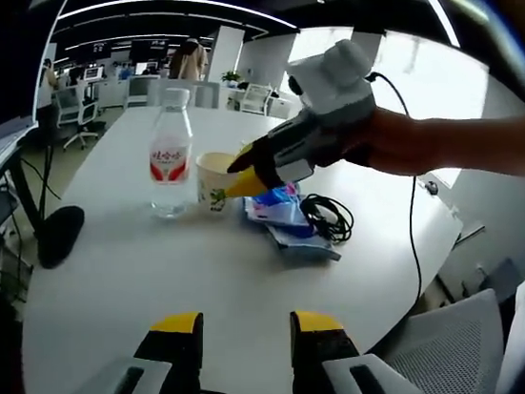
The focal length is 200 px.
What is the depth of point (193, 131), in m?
0.599
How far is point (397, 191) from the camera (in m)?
0.720
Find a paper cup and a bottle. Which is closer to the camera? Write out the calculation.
Paper cup: pixel (216, 174), depth ≈ 24.6 cm
Bottle: pixel (171, 141), depth ≈ 20.4 cm
Comparison: 20.4 < 24.6
Closer: bottle
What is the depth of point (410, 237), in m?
0.417
